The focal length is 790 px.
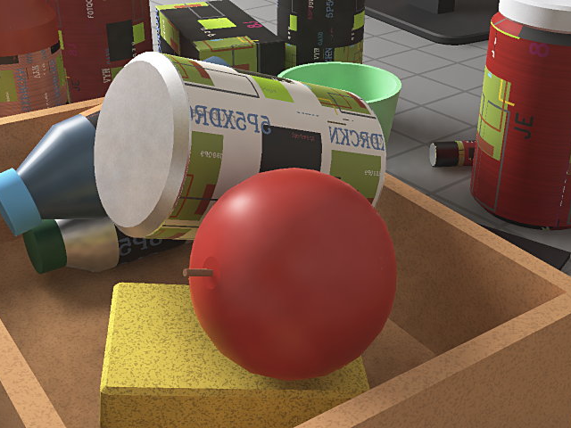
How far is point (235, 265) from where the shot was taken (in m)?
0.258

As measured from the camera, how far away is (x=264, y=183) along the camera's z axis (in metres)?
0.271

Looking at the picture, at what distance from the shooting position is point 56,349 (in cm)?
38.0

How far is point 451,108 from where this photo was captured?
0.666 metres

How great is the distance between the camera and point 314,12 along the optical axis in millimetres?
568

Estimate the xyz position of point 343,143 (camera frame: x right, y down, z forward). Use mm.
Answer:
(25, -30, 335)

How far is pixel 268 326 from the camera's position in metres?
0.255

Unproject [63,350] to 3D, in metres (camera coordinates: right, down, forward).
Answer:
(-0.105, 0.065, 0.379)

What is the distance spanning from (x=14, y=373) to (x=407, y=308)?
7.68 inches

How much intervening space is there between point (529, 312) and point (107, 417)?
15.8cm

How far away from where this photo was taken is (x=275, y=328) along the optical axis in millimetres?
254

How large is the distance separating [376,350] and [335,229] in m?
0.138

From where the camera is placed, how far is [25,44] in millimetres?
491

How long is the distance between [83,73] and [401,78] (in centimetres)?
29.5

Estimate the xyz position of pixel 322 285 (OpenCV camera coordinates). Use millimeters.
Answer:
(12, 23, 251)

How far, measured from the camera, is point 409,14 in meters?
0.895

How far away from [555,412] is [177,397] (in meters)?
0.149
